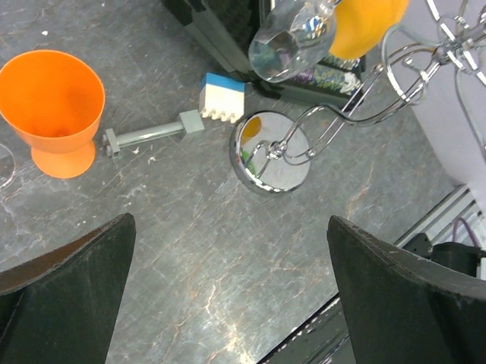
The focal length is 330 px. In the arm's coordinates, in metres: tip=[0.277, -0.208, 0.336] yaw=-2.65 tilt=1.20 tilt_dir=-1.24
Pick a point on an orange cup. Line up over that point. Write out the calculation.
Orange cup: pixel (49, 87)
Spot straight below the gripper: (139, 260)
Offset right in the picture ~ -0.114 m
Offset up in the picture ~ 0.155 m
Picture right, in the arm's axes = (cos(yaw), sin(yaw)) = (cos(-2.65), sin(-2.65)) = (-0.882, -0.472)
Picture up, in the arm's axes = (-sin(yaw), cos(yaw)) = (0.472, -0.882)
Move = offset right * picture right + offset up * picture up = -0.114 * (-0.882, -0.472) + 0.155 * (0.472, -0.882) = (0.174, -0.083) m
Target = tip + move = (0.277, -0.208) + (0.174, -0.083) = (0.451, -0.291) m
Length of the move = sqrt(0.174**2 + (-0.083)**2) = 0.193 m
Lined up before moving (within 0.02 m)? 0.193 >= 0.02, so no
